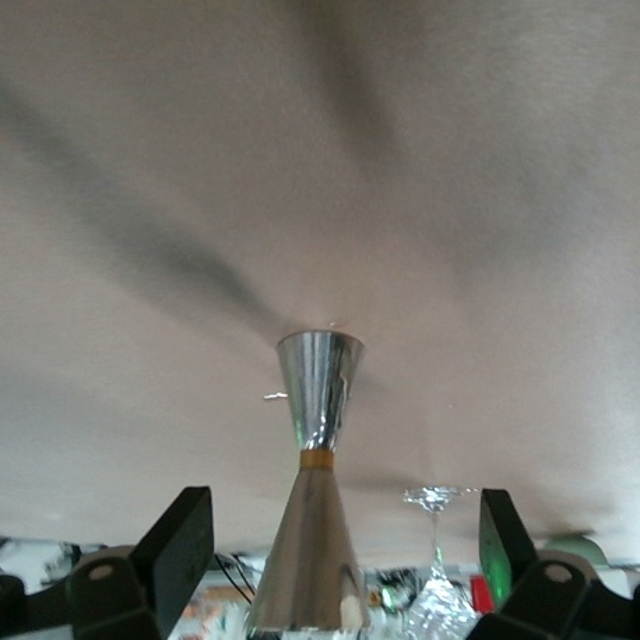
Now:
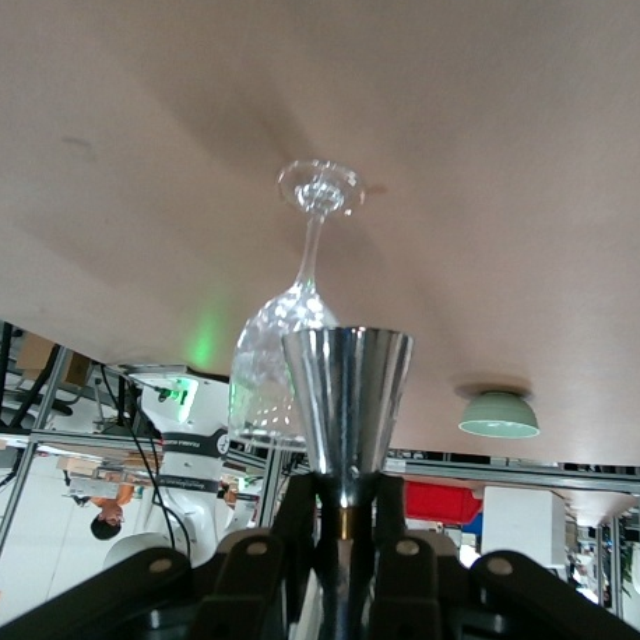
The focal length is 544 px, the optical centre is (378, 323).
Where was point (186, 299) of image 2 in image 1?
hidden
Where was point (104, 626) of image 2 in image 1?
on the gripper
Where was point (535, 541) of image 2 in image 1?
hidden
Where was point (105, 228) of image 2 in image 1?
[261, 514]
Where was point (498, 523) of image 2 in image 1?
hidden
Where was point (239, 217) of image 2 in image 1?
[367, 504]
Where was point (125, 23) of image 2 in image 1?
hidden
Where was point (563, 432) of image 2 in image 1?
[628, 545]
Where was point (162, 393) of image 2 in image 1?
hidden
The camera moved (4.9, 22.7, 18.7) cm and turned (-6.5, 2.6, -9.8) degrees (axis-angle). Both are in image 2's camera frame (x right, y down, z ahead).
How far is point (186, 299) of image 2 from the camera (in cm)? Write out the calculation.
Same point in image 1: hidden, so can't triangulate
Depth ≈ 67.3 cm
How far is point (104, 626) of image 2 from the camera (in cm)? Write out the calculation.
Same point in image 1: it moves with the camera, so can't triangulate
Depth ≈ 9.4 cm
